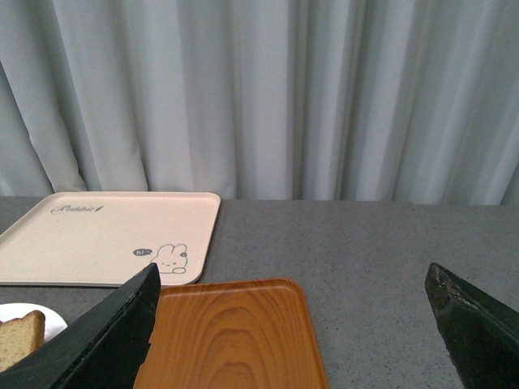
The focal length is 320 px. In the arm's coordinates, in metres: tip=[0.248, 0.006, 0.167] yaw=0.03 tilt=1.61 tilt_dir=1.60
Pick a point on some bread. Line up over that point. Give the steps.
Bread: at (20, 337)
Where the gripper would land: below the picture
Offset right in the picture ≈ -0.268 m
Offset up in the picture ≈ 0.152 m
Picture right, in the arm's axes = (cos(yaw), sin(yaw)) = (cos(0.03), sin(0.03)) = (1.000, 0.030)
Picture up, in the arm's axes = (-sin(yaw), cos(yaw)) = (-0.030, 1.000)
Move = offset right × picture right + offset up × picture up = -0.268 × (1.000, 0.030) + 0.152 × (-0.030, 1.000) = (-0.273, 0.144) m
Goal = tip + move = (0.248, 0.006) + (-0.273, 0.144) = (-0.025, 0.150) m
Length of the move = √((-0.273)² + 0.144²) = 0.309 m
Lined up before moving (within 0.02 m)? 0.309 ≥ 0.02, so no
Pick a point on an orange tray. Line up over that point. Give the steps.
Orange tray: at (230, 332)
Where the gripper would land: below the picture
Offset right in the picture ≈ -0.053 m
Offset up in the picture ≈ 0.205 m
Picture right, in the arm's axes = (cos(yaw), sin(yaw)) = (cos(0.03), sin(0.03)) = (1.000, 0.030)
Picture up, in the arm's axes = (-sin(yaw), cos(yaw)) = (-0.030, 1.000)
Move = offset right × picture right + offset up × picture up = -0.053 × (1.000, 0.030) + 0.205 × (-0.030, 1.000) = (-0.059, 0.203) m
Goal = tip + move = (0.248, 0.006) + (-0.059, 0.203) = (0.189, 0.209) m
Length of the move = √((-0.059)² + 0.203²) = 0.211 m
Lined up before moving (within 0.02 m)? 0.211 ≥ 0.02, so no
